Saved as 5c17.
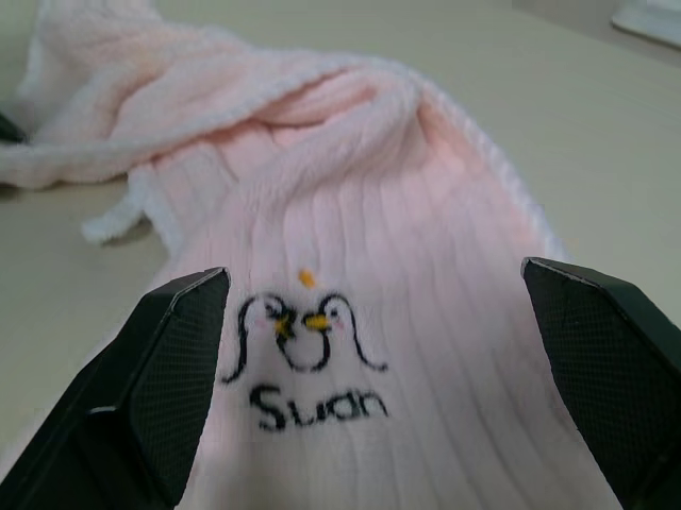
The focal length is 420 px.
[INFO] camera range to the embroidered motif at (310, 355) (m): 0.133
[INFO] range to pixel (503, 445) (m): 0.117
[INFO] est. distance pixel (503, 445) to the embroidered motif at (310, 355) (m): 0.062
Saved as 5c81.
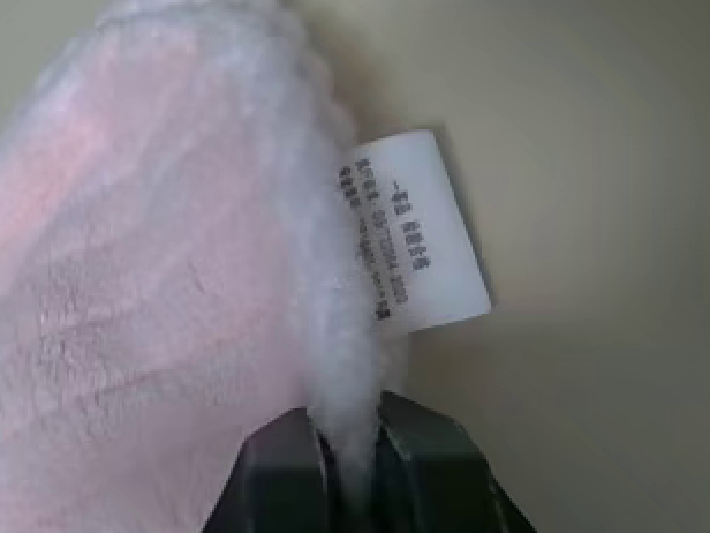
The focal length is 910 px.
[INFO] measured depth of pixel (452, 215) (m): 0.110
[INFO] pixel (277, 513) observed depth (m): 0.069
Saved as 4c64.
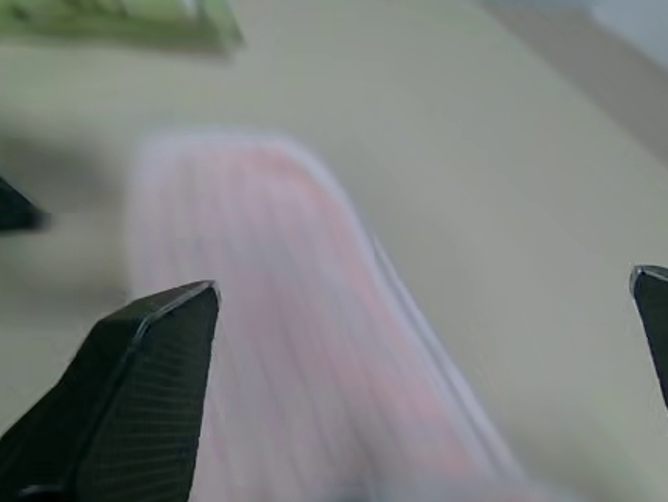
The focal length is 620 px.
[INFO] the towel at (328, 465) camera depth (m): 0.203
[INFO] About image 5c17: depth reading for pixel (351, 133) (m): 0.174
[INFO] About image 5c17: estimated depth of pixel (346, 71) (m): 0.206
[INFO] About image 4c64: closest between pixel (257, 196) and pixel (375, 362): pixel (375, 362)
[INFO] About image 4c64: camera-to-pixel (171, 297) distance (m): 0.089
